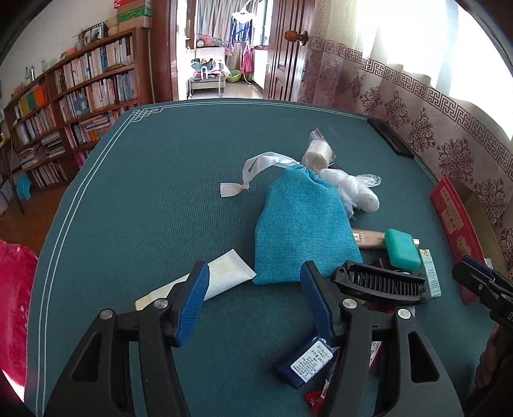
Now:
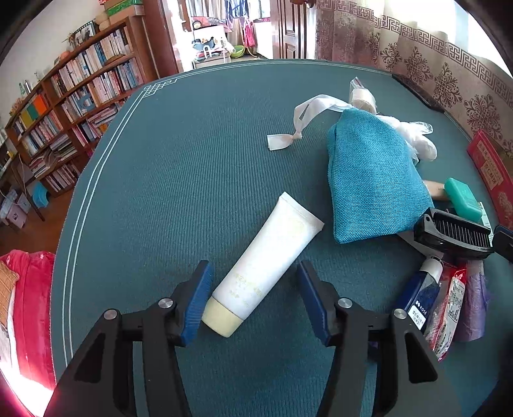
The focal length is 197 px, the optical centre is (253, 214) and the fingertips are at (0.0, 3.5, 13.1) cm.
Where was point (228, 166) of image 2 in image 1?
[187, 205]
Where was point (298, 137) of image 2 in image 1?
[246, 188]
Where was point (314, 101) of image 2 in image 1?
[261, 158]
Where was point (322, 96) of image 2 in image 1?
[269, 153]
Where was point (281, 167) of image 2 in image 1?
[227, 213]
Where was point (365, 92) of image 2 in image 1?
[322, 143]
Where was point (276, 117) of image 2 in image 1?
[241, 159]
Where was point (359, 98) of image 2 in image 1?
[314, 150]
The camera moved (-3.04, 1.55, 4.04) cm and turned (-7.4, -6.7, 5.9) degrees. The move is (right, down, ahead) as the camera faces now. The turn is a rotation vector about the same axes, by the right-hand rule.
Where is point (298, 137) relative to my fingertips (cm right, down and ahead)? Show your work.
Same point in image 1: (246, 188)
Lens distortion: too large to triangulate
Depth ≈ 17.4 cm
Right of the camera ≈ 4.3 cm
Down from the camera ≈ -7.3 cm
Offset = (right, down, depth) − fingertips = (4.3, -7.3, 17.4) − (0.0, 3.5, 13.1) = (4.3, -10.8, 4.3) cm
Between the fingers? no
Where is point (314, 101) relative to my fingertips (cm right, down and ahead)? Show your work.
Same point in image 1: (261, 158)
Lens distortion: too large to triangulate
Depth ≈ 14.7 cm
Right of the camera ≈ 5.4 cm
Down from the camera ≈ -9.9 cm
Offset = (right, down, depth) − fingertips = (5.4, -9.9, 14.7) − (0.0, 3.5, 13.1) = (5.4, -13.4, 1.6) cm
Between the fingers? no
